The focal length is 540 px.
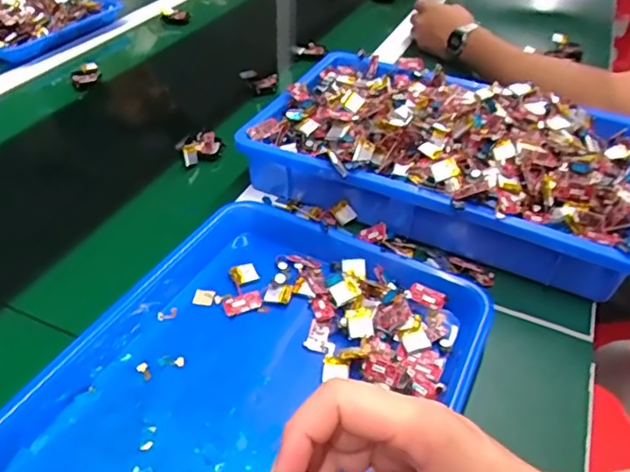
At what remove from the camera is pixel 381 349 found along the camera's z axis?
1.314ft

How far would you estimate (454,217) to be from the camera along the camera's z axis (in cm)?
46.4

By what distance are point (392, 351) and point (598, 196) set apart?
225 mm

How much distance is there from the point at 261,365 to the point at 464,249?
8.45 inches

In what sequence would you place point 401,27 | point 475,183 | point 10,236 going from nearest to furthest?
point 475,183 < point 401,27 < point 10,236

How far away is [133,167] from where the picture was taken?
1.561 metres

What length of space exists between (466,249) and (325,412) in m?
0.305

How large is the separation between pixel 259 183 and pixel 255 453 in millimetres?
282

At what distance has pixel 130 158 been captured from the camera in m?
1.563

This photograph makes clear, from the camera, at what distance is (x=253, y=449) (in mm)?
346

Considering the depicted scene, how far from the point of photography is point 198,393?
377mm

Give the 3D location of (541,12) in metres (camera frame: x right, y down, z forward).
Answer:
(0.451, -0.446, 1.097)

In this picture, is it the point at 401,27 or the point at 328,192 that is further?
the point at 401,27

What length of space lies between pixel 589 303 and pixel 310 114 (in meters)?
0.312

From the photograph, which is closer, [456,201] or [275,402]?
[275,402]

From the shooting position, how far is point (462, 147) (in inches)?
19.85

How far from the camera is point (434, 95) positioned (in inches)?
23.08

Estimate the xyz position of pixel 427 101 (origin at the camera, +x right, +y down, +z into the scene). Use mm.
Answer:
(119, -142, 579)

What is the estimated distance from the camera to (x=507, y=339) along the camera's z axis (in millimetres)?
444

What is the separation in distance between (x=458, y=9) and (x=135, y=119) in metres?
0.912

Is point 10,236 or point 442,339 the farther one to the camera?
point 10,236

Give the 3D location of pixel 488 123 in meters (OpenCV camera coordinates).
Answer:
(0.166, -0.108, 0.528)

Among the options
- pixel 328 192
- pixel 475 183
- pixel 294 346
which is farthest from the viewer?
pixel 328 192
